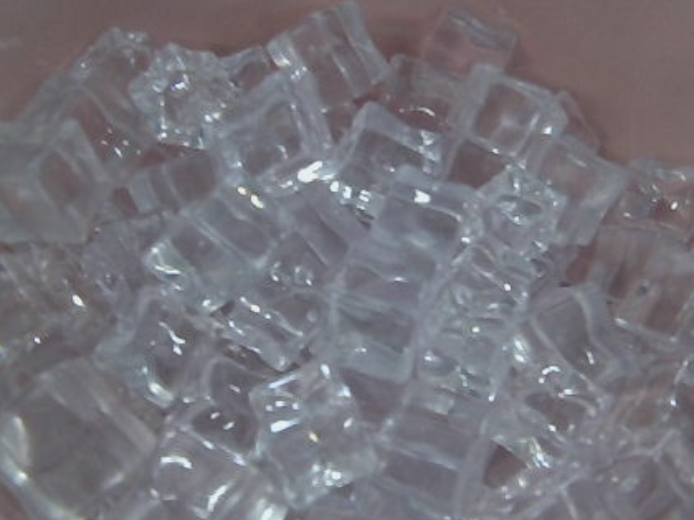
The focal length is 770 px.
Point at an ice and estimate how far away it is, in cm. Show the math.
Location: (68, 441)
Edges: (22, 396), (108, 494)
Size in the image = sqrt((108 - 22)**2 + (494 - 396)**2) = 130 px
True size ~ 2.4 cm
Depth = focal length * true size / size in the image = 770 * 2.4 / 130 = 14.2 cm
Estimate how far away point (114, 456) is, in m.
0.144
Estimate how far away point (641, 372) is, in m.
0.176
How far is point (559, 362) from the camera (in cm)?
17.6
